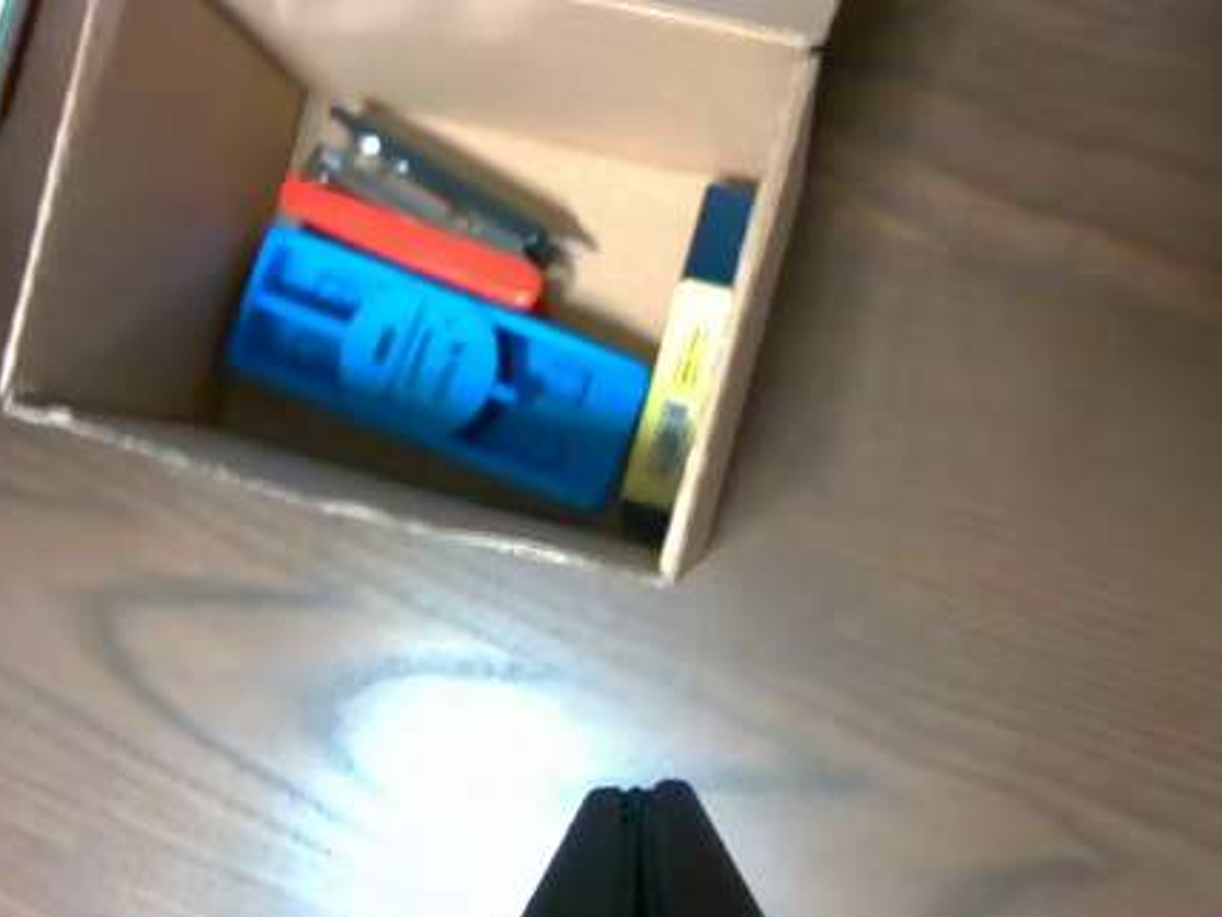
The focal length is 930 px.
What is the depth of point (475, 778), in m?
0.334
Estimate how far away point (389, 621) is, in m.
0.338
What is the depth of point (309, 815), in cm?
34.2
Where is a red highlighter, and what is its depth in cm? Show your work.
Pixel: (395, 238)
Edges: (281, 197), (541, 292)
Size in pixels = sqrt((541 - 281)**2 + (292 - 197)**2) = 277 px
Physical size ~ 9.7 cm
Depth = focal length * physical size / size in pixels = 930 * 9.7 / 277 = 32.6 cm
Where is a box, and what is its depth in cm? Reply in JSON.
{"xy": [623, 101], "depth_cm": 27.9}
